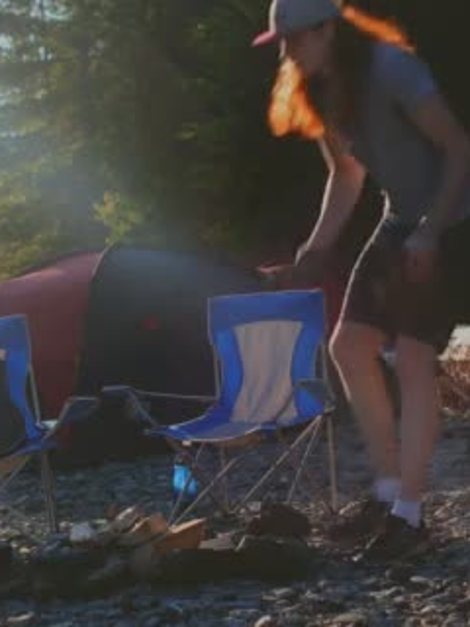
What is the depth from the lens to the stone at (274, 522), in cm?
507.8
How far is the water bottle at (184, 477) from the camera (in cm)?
616.8
